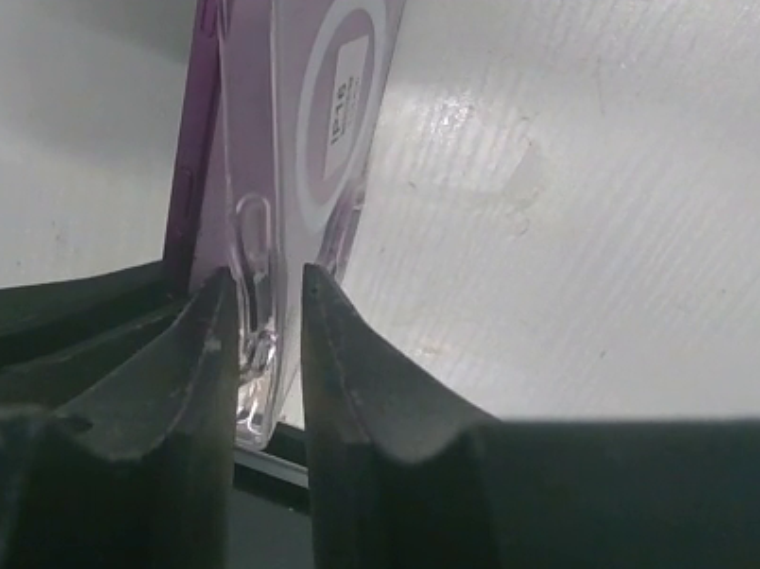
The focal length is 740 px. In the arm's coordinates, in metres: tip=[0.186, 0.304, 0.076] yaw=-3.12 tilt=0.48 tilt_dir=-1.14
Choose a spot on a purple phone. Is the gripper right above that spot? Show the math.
Purple phone: at (286, 216)
Spot straight below the gripper: (280, 240)
Error right in the image ~ 0.000 m
Error up in the image ~ 0.003 m
Image right, in the arm's axes = (cos(yaw), sin(yaw)) = (cos(-3.12), sin(-3.12)) = (-1.000, -0.022)
Image up, in the arm's axes = (-sin(yaw), cos(yaw)) = (0.022, -1.000)
Move = error right * image right + error up * image up = 0.000 * (-1.000, -0.022) + 0.003 * (0.022, -1.000) = (0.000, -0.003) m
New position = tip + move = (0.186, 0.304) + (0.000, -0.003) = (0.186, 0.301) m
Distance to move = sqrt(0.000**2 + (-0.003)**2) = 0.003 m
Lined up (within 0.02 m)? 0.003 < 0.02, so yes
